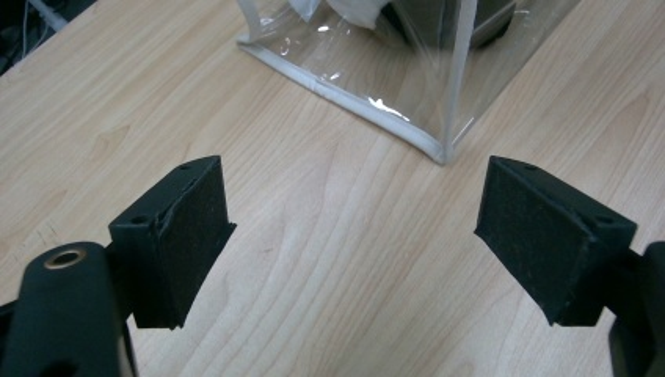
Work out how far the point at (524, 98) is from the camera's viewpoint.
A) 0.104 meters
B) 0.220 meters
B)
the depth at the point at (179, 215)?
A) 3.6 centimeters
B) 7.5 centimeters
B)
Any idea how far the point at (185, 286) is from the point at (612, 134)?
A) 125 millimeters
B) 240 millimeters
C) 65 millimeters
B)
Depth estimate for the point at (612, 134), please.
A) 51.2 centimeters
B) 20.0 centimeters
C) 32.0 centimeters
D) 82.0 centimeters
B)
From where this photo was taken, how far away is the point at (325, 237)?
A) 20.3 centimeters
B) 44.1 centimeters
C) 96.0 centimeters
A)
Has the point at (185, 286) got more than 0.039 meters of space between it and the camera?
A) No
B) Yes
B)
